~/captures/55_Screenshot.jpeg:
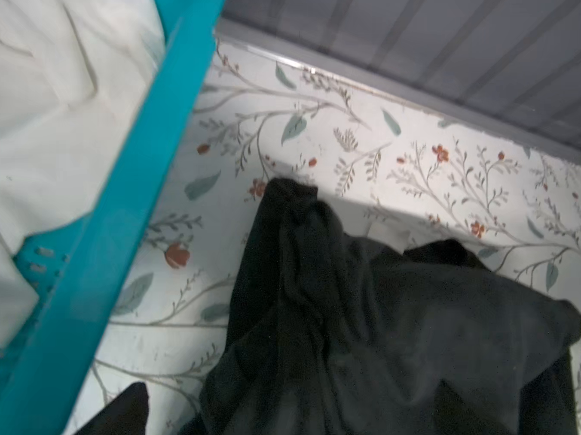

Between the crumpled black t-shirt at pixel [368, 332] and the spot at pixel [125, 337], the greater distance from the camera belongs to the spot at pixel [125, 337].
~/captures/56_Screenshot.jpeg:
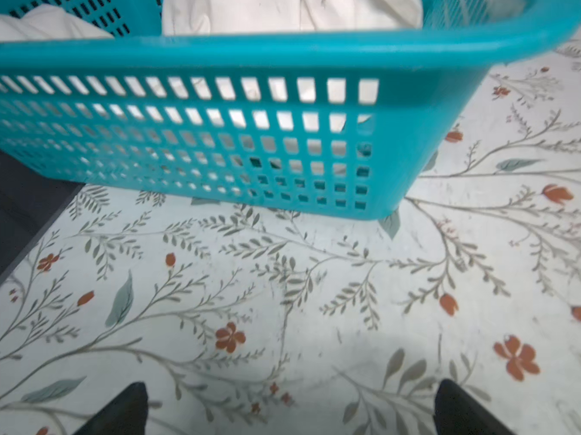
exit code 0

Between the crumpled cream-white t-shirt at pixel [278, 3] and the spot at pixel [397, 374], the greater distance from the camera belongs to the crumpled cream-white t-shirt at pixel [278, 3].
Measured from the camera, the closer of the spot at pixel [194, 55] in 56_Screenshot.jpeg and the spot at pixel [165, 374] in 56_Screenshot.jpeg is the spot at pixel [194, 55] in 56_Screenshot.jpeg.
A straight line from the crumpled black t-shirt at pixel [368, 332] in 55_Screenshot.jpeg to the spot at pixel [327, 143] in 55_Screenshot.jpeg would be 16 cm long.
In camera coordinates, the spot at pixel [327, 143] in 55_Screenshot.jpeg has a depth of 25 cm.
